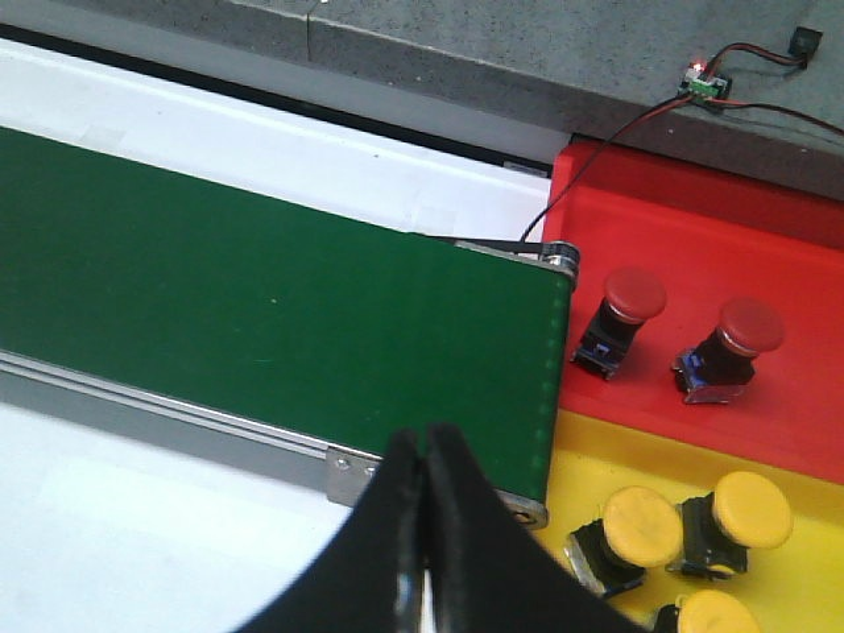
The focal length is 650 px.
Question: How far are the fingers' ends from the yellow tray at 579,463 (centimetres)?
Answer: Approx. 30.8 centimetres.

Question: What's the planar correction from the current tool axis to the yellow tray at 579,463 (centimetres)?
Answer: Right by 9.5 centimetres and down by 16.3 centimetres.

